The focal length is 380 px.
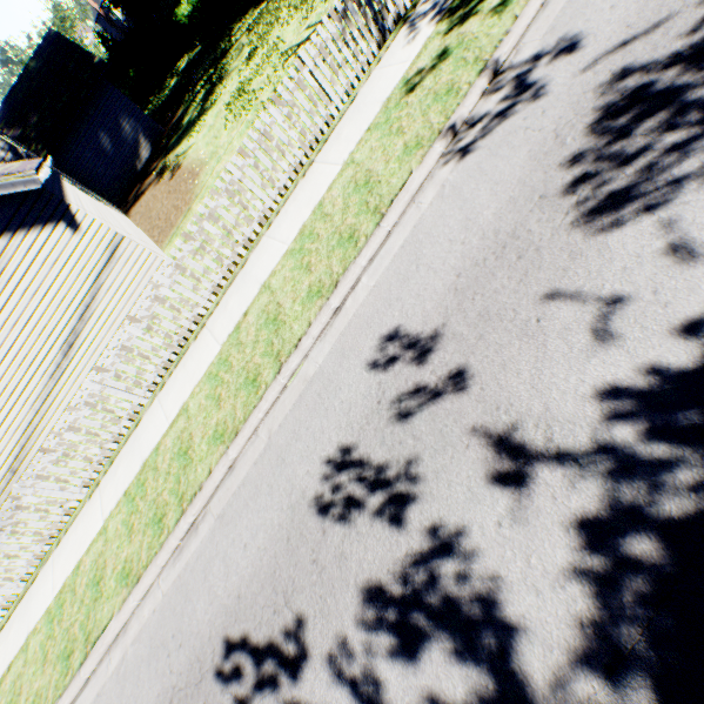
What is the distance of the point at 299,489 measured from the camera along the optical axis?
14.9 feet

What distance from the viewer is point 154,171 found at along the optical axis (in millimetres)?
18396

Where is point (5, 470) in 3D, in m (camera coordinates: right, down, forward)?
(-8.98, 3.08, 9.66)

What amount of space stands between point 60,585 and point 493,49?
11.8m

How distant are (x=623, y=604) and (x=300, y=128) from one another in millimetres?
8571

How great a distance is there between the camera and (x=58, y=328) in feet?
30.0

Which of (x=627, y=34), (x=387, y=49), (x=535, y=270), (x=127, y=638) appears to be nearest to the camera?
(x=535, y=270)

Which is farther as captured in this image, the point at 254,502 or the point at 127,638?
the point at 127,638

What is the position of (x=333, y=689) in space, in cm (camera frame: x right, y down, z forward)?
(-17, 304, 333)

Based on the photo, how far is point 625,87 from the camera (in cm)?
405

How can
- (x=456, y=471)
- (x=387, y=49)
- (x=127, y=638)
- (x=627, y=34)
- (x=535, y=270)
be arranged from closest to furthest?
(x=456, y=471), (x=535, y=270), (x=627, y=34), (x=127, y=638), (x=387, y=49)

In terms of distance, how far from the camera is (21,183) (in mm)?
7519

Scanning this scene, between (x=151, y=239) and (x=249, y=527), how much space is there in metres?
12.4

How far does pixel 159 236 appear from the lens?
13.1 m

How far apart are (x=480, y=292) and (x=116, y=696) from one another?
7112mm

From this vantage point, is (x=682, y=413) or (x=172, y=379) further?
(x=172, y=379)

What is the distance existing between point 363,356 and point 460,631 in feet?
9.62

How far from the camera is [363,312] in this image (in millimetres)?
5144

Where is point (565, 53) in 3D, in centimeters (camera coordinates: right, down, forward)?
(269, -374, 480)

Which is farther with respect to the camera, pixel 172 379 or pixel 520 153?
pixel 172 379

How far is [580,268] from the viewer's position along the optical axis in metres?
3.54

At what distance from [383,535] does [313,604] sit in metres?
1.07

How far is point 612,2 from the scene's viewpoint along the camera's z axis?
183 inches
